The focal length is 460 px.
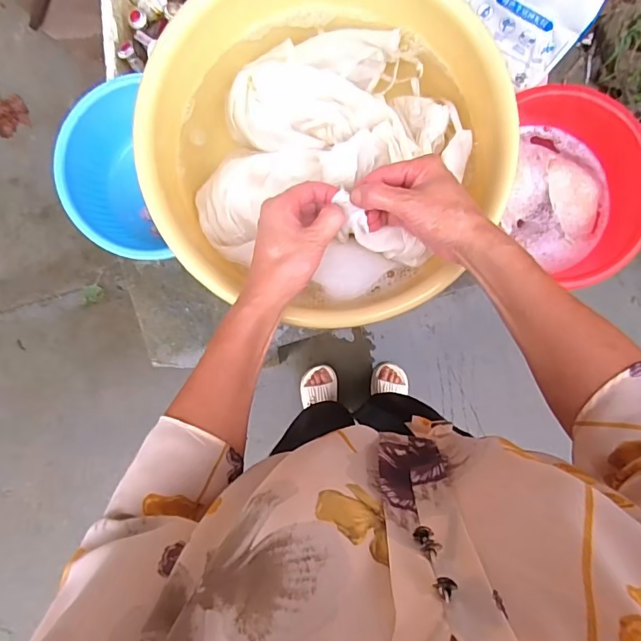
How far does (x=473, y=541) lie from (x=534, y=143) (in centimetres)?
83.8

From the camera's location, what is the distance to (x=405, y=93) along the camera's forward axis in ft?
1.78

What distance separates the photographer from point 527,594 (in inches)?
8.51

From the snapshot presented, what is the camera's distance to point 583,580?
0.21 m

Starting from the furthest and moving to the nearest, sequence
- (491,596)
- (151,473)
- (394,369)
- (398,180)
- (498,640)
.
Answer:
(394,369) → (398,180) → (151,473) → (491,596) → (498,640)

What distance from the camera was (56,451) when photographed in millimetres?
1455

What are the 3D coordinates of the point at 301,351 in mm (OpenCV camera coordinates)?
(-60, 97, 1469)

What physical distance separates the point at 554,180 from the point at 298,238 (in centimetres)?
66.4

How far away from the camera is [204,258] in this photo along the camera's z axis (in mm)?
499

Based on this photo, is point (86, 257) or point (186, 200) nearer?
point (186, 200)

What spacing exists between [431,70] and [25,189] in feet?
4.93

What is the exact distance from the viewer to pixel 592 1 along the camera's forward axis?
2.123 feet

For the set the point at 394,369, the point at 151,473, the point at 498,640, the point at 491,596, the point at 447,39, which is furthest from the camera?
the point at 394,369

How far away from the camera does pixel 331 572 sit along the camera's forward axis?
0.751 ft

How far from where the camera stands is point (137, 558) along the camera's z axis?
11.08 inches

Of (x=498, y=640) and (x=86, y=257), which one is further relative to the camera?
(x=86, y=257)

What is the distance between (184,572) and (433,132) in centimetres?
48.5

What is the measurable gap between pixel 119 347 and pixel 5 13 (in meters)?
1.16

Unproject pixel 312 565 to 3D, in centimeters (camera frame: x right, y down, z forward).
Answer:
(-0.4, 12.2, 23.2)

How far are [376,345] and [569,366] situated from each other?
48.64 inches

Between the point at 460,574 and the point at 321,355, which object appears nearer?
the point at 460,574

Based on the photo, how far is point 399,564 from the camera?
239mm

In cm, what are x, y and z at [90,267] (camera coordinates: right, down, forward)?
(-75.0, -17.1, 151.1)
